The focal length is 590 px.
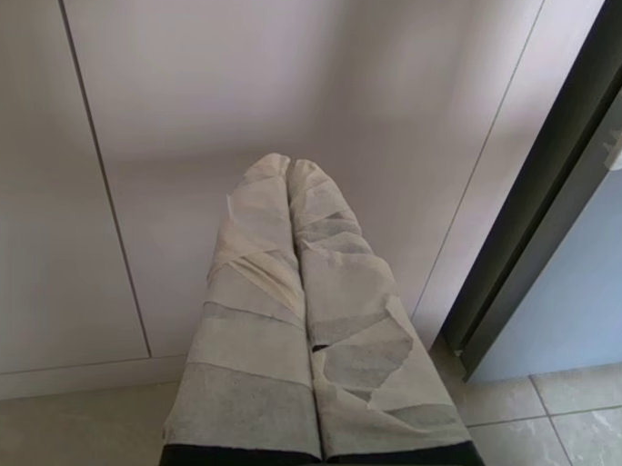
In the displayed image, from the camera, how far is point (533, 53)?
655mm

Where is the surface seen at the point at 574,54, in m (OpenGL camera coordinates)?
(0.278, 0.193, -0.671)

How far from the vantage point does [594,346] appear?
1.127 meters

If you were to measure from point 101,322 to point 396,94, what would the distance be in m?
0.558

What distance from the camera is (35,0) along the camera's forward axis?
1.537 ft

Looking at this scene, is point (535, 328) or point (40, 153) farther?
point (535, 328)

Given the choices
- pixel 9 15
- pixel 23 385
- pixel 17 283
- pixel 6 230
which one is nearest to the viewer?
pixel 9 15

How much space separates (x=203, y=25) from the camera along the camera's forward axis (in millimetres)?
529

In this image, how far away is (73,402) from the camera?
3.478ft

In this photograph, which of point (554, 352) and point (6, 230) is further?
point (554, 352)

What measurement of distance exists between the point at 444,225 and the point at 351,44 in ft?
1.212

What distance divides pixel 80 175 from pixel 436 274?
1.916 ft

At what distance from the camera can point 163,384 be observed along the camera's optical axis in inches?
43.63

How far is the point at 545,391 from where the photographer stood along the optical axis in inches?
47.39

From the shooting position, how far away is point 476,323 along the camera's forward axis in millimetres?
1100

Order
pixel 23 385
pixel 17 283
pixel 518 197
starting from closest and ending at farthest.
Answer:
pixel 17 283 → pixel 518 197 → pixel 23 385

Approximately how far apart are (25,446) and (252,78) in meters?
0.805

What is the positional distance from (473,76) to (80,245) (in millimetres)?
507

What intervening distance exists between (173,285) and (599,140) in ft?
1.869

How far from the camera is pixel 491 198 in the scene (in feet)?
2.793

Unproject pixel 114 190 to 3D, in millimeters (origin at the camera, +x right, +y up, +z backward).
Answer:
(-230, 50, -670)

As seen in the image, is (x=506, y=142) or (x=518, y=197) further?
(x=518, y=197)

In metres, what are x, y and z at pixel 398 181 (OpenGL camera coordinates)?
(0.107, 0.067, -0.773)
